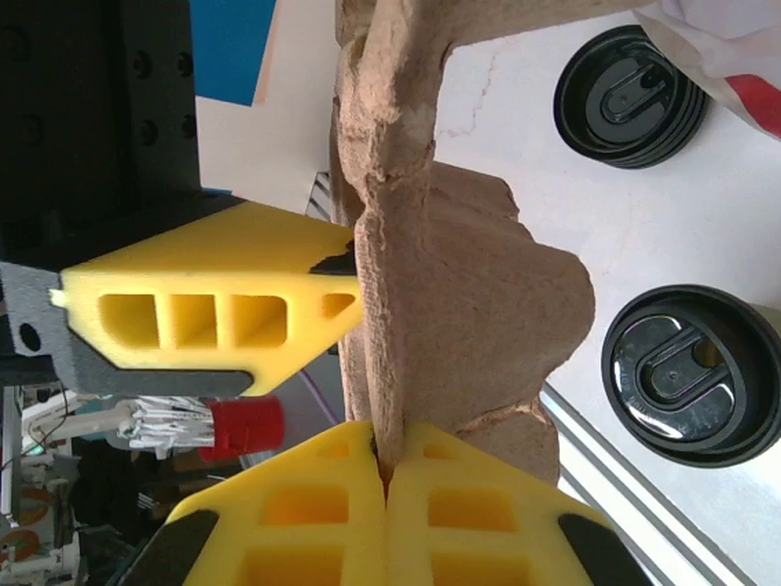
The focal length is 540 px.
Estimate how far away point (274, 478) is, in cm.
7.2
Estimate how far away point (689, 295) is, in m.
0.27
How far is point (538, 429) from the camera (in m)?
0.11
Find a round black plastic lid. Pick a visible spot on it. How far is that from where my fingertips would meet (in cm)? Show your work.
Where the fingertips would meet: pixel (387, 449), depth: about 9.4 cm
Round black plastic lid: pixel (627, 110), depth: about 37.1 cm
Ahead = object depth - fingertip depth = 37.1 - 9.4 = 27.7 cm
Right of the fingertips: about 17.0 cm
Down from the fingertips: about -13.4 cm
Distance = sqrt(ahead^2 + right^2 + down^2) = sqrt(27.7^2 + 17.0^2 + (-13.4)^2) = 35.2 cm
